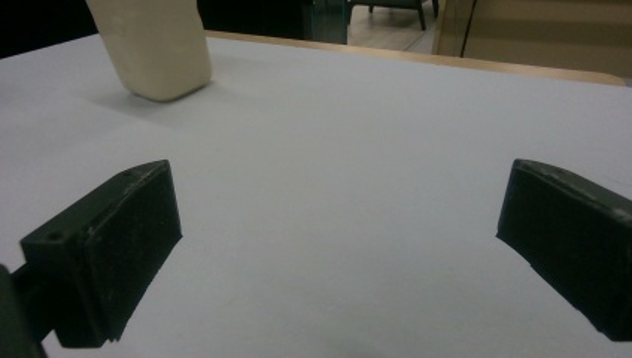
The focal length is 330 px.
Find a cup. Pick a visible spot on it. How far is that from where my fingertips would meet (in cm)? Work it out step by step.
Where the fingertips would meet: pixel (341, 197), depth: about 11.2 cm
Cup: pixel (152, 46), depth: about 30.3 cm
Forward = object depth - fingertip depth = 30.3 - 11.2 = 19.1 cm
Right of the fingertips: about -16.2 cm
Down from the fingertips: about -13.0 cm
Distance = sqrt(forward^2 + right^2 + down^2) = sqrt(19.1^2 + (-16.2)^2 + (-13.0)^2) = 28.2 cm
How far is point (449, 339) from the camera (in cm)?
13.5
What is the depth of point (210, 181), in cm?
23.2
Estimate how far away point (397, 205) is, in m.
0.201
